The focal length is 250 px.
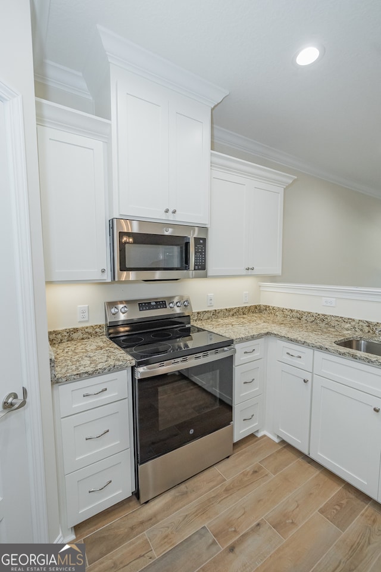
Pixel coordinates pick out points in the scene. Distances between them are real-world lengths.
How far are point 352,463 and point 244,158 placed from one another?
108 inches

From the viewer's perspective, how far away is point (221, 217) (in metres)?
2.14

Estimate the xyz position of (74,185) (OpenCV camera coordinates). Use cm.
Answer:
(-70, -60, 152)

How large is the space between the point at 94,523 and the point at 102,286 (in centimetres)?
144

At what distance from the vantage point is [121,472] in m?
1.50

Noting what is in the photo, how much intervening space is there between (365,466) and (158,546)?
4.26 feet

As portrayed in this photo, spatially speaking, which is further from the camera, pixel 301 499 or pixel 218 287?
pixel 218 287

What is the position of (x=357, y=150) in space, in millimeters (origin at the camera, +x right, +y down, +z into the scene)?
(1855, -1504, 2809)

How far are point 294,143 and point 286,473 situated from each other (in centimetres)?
297

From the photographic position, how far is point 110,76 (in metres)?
1.48

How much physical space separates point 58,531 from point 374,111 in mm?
3537

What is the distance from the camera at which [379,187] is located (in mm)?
4168

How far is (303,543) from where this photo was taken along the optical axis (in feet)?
4.44

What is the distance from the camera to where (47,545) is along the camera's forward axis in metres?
1.22

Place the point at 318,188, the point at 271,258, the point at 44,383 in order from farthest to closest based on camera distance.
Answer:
the point at 318,188 → the point at 271,258 → the point at 44,383

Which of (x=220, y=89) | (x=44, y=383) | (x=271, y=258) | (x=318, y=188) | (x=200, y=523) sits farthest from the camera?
(x=318, y=188)

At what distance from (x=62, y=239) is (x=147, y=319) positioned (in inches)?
34.4

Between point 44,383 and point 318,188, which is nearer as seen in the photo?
point 44,383

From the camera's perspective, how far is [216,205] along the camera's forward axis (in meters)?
2.10

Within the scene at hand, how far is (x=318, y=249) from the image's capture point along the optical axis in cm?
349

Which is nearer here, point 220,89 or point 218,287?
point 220,89

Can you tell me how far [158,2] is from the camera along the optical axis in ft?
3.92

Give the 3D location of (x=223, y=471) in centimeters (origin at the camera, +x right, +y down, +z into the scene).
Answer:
(24, 134, 183)
